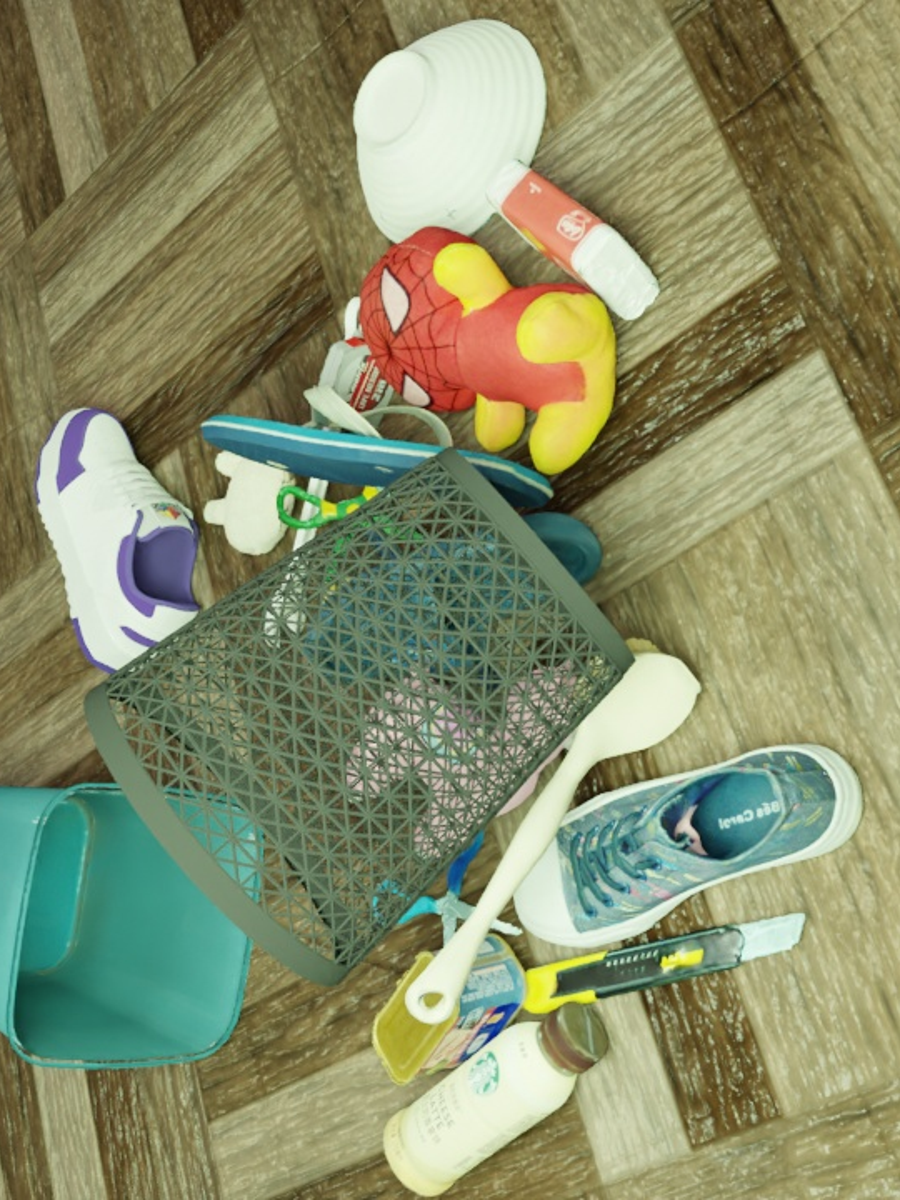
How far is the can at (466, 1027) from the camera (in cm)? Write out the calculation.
Opposite edges: (377, 1054), (516, 957)
Physical size across the view ~ 10.8 cm
Apparent size = sqrt((516 - 377)**2 + (1054 - 957)**2) = 169 px
Focal length ~ 1530 px
Distance = focal length * physical size / apparent size = 1530 * 10.8 / 169 = 97.8 cm
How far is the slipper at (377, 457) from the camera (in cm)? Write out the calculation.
Opposite edges: (201, 435), (552, 488)
Physical size across the view ~ 23.7 cm
Apparent size = sqrt((552 - 201)**2 + (488 - 435)**2) = 355 px
Distance = focal length * physical size / apparent size = 1530 * 23.7 / 355 = 102.1 cm
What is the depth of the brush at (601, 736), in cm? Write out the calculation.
Opposite edges: (672, 655), (433, 1024)
Physical size across the view ~ 25.2 cm
Apparent size = sqrt((672 - 433)**2 + (1024 - 655)**2) = 440 px
Distance = focal length * physical size / apparent size = 1530 * 25.2 / 440 = 87.6 cm
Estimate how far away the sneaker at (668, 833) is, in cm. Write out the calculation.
Opposite edges: (515, 909), (847, 765)
Physical size across the view ~ 21.2 cm
Apparent size = sqrt((847 - 515)**2 + (909 - 765)**2) = 362 px
Distance = focal length * physical size / apparent size = 1530 * 21.2 / 362 = 89.6 cm
